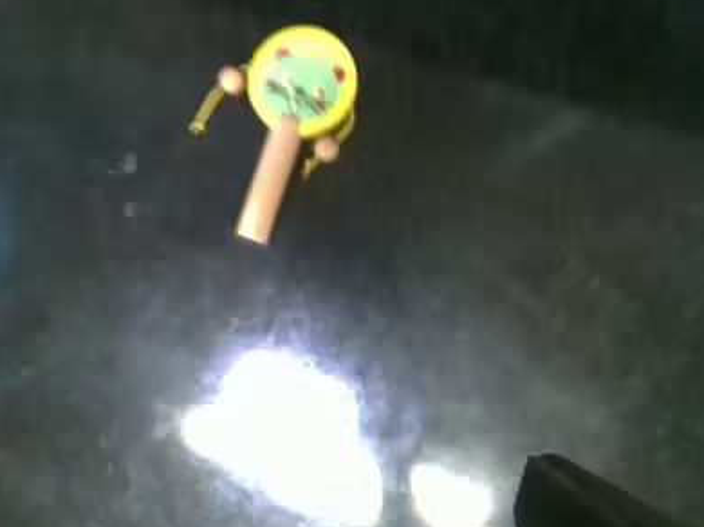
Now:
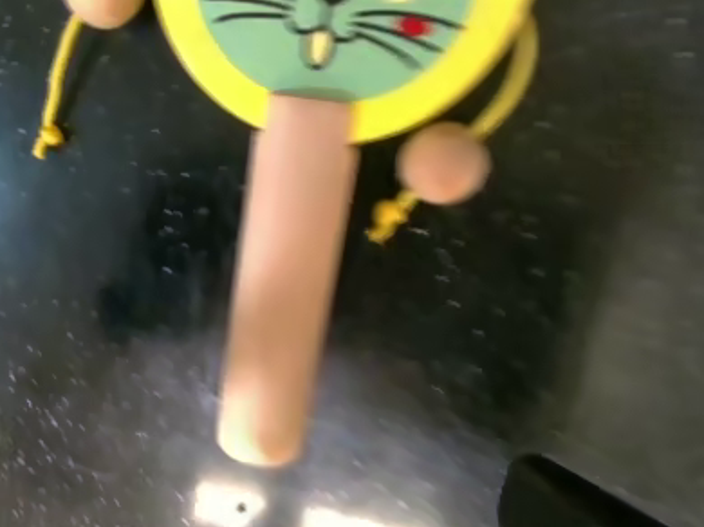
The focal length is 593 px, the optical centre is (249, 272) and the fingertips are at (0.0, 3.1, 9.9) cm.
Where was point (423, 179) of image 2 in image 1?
[319, 149]
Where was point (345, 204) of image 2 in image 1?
[294, 153]
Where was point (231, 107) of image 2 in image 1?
[264, 120]
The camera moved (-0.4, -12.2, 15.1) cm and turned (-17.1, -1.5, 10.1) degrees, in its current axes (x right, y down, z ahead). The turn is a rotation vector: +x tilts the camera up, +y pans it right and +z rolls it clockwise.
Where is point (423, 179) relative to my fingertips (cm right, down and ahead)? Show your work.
Same point in image 1: (319, 149)
Lens distortion: small
With the camera's turn undone = (319, 149) rotated by (17.1, 1.5, -10.1) degrees = (302, -68)
Shift in y = -68 - 179 = -247 px
Pixels from centre = -68 - 272 = -340 px
Depth = (focal length × move down - pixels from centre × move ahead) / shift = (593 × (-12.2) - (-340) × 15.1) / (-247) = (-7234.6 - (-5134)) / (-247) = -2100.6 / (-247) = 8.5 cm
Right of the camera = (x - centre x) × depth / focal length = (423 - 249) × 8.5 / 593 = 2.5 cm
Down from the camera = (y - centre y) × depth / focal length = (179 - 272) × 8.5 / 593 = -1.3 cm
Offset = (right, down, depth) - fingertips = (2.5, -1.3, 8.5) - (0.0, 3.1, 9.9) = (2.5, -4.4, -1.4) cm
Between the fingers? no
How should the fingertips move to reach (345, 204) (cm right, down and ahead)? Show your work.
Same point in image 1: (294, 153)
Lens distortion: small
With the camera's turn undone = (294, 153) rotated by (17.1, 1.5, -10.1) degrees = (275, -57)
Shift in y = -57 - 204 = -261 px
Pixels from centre = -57 - 272 = -329 px
Depth = (focal length × move down - pixels from centre × move ahead) / shift = (593 × (-12.2) - (-329) × 15.1) / (-261) = (-7234.6 - (-4967.9)) / (-261) = -2266.7 / (-261) = 8.7 cm
Right of the camera = (x - centre x) × depth / focal length = (345 - 249) × 8.7 / 593 = 1.4 cm
Down from the camera = (y - centre y) × depth / focal length = (204 - 272) × 8.7 / 593 = -1.0 cm
Offset = (right, down, depth) - fingertips = (1.4, -1.0, 8.7) - (0.0, 3.1, 9.9) = (1.4, -4.1, -1.2) cm
Between the fingers? no
